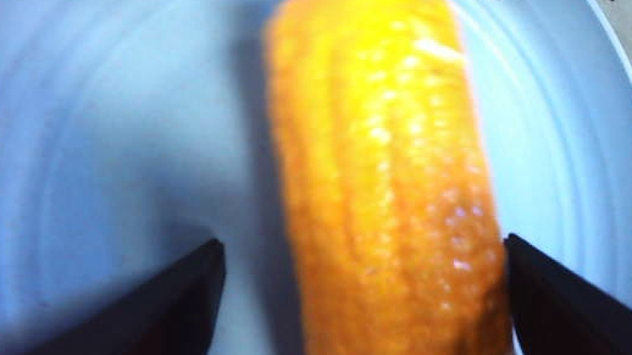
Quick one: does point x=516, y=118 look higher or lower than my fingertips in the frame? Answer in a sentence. Point x=516, y=118 is higher in the frame.
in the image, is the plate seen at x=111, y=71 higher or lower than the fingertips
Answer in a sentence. The plate seen at x=111, y=71 is higher in the image.
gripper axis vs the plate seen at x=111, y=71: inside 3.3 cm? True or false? False
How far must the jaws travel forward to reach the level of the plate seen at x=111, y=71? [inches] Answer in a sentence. The gripper's remaining advance to be level with the plate seen at x=111, y=71 is 1 in.
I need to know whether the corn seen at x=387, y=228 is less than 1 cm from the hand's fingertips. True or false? False
